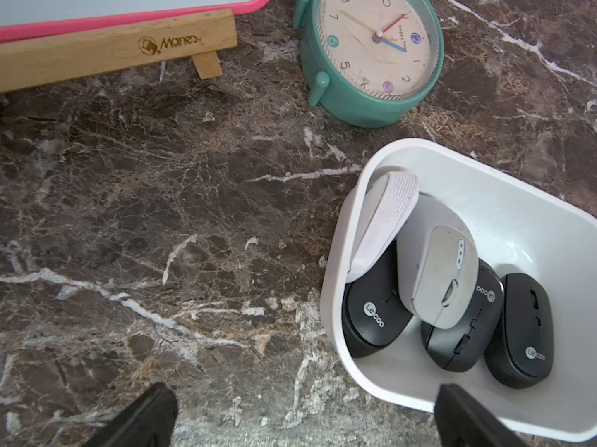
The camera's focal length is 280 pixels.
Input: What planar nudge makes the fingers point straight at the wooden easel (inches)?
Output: left 5 in / up 4 in
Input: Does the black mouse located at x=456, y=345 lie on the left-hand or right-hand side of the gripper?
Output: right
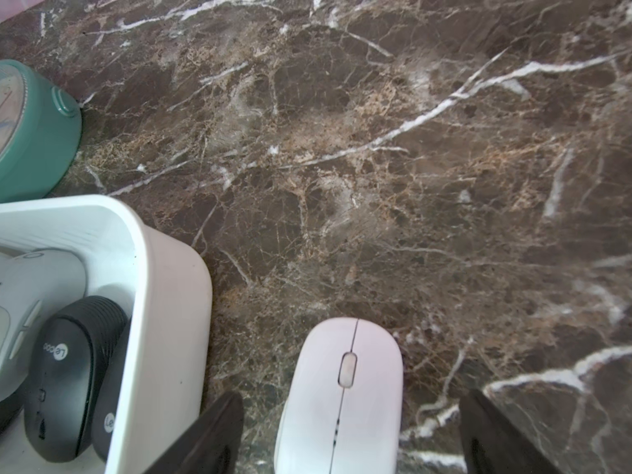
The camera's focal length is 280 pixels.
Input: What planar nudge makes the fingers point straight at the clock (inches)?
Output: left 11 in / up 3 in
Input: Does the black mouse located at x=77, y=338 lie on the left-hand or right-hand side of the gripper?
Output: left
